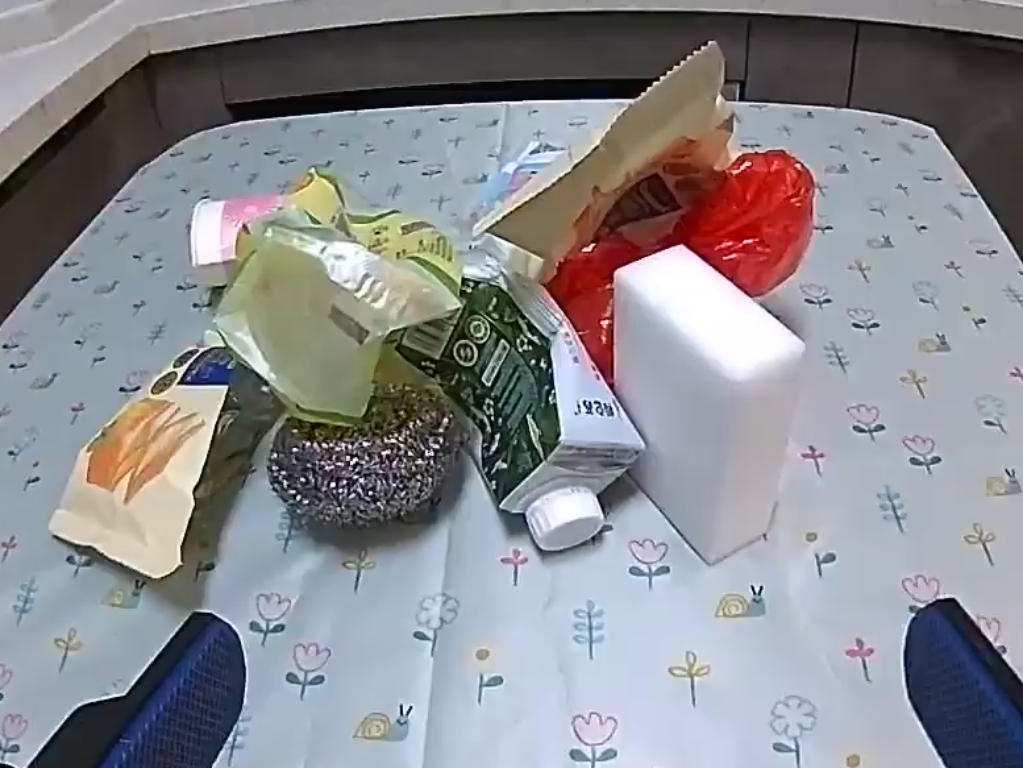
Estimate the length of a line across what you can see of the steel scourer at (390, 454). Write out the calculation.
Real size ~ 8.0 cm
Edges: (275, 493), (462, 431)
Size in the image = sqrt((462 - 275)**2 + (493 - 431)**2) = 197 px
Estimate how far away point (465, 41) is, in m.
0.812
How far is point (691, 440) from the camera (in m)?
0.281
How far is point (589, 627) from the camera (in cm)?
29.1
